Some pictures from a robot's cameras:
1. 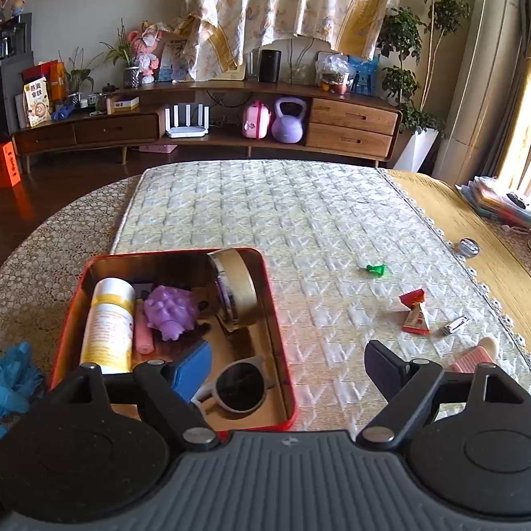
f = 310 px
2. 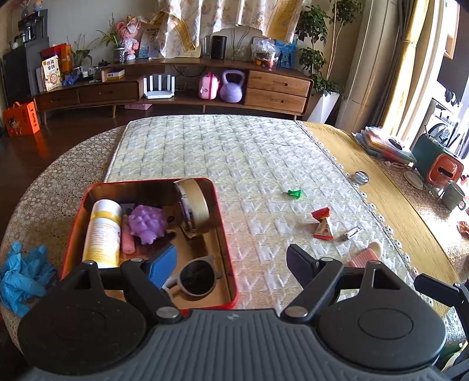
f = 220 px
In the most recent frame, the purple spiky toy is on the left.
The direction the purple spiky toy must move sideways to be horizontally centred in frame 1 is right.
